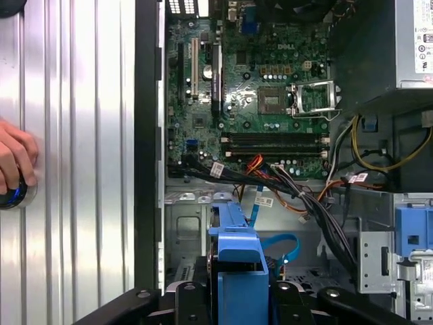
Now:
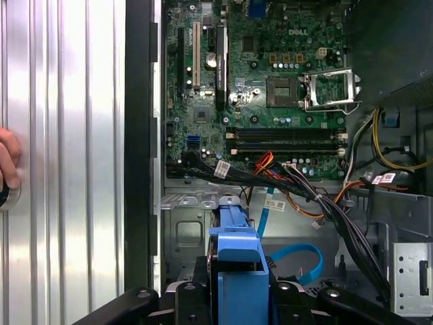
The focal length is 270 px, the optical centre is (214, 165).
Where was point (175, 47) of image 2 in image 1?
[176, 60]
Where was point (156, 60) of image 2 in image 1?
[160, 76]
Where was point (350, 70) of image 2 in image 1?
[331, 81]
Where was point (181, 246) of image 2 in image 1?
[181, 239]
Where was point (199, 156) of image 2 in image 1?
[197, 158]
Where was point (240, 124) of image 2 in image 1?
[234, 129]
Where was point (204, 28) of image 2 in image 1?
[202, 43]
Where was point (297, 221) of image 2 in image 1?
[284, 215]
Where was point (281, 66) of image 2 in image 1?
[270, 77]
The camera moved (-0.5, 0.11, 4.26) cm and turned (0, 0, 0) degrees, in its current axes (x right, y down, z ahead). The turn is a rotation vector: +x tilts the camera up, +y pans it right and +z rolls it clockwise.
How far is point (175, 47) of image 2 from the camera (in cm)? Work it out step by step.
Same point in image 1: (176, 60)
Lens distortion: small
Corrected for the turn = (176, 60) rotated by (0, 0, 0) degrees = (176, 60)
Parallax in y = 60 - 47 = 13 px
Pixels from centre = 60 - 165 = -105 px
Depth = (focal length · move down - pixels from centre · move ahead) / parallax = (270 · 0.11 - (-105) · 4.26) / 13 = (29.7 - (-447.3)) / 13 = 477 / 13 = 36.7 cm
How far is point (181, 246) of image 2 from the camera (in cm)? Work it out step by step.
Same point in image 1: (181, 239)
Lens distortion: small
Corrected for the turn = (181, 239) rotated by (0, 0, 0) degrees = (181, 239)
Parallax in y = 239 - 246 = -7 px, too small to triangulate
Depth ≈ 37.7 cm
